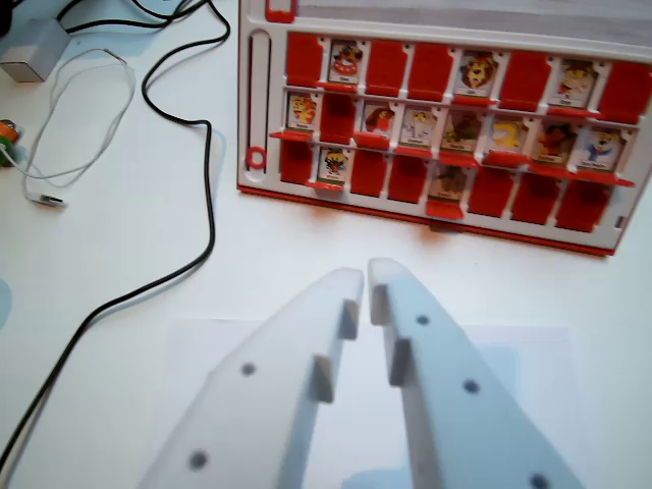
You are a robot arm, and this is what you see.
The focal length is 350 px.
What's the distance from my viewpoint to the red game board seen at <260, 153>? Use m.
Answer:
0.305m
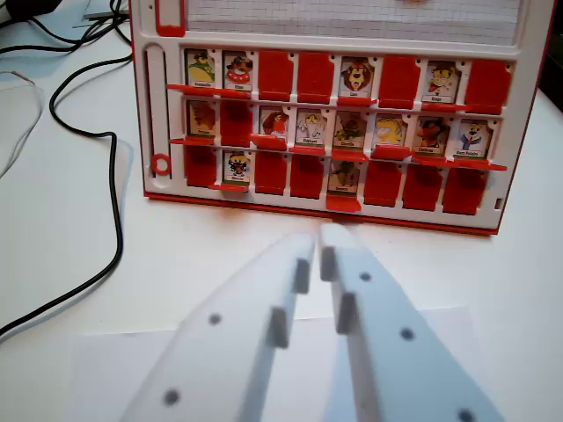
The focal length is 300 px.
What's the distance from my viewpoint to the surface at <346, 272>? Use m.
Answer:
0.083m
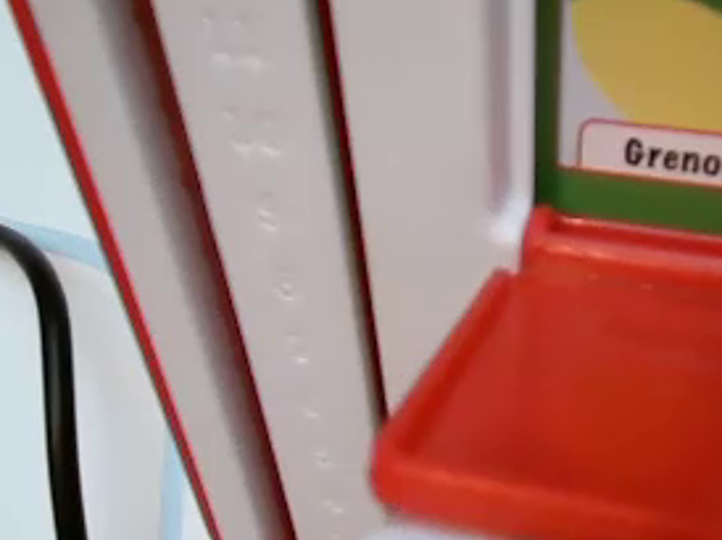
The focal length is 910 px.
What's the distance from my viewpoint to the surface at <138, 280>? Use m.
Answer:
0.095m
